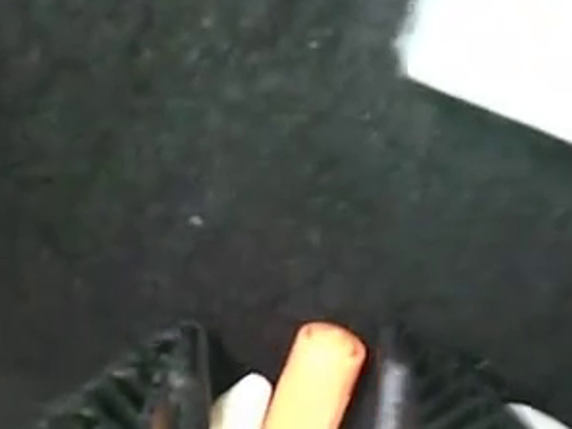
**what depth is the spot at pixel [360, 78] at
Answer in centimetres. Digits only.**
11.5

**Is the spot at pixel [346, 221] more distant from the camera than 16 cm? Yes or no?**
No.

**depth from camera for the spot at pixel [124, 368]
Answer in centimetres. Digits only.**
11.7

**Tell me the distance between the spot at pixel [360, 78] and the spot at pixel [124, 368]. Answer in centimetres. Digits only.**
5.0

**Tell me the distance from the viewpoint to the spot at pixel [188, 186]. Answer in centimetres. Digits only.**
12.1

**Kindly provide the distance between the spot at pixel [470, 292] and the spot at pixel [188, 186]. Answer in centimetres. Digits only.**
4.3

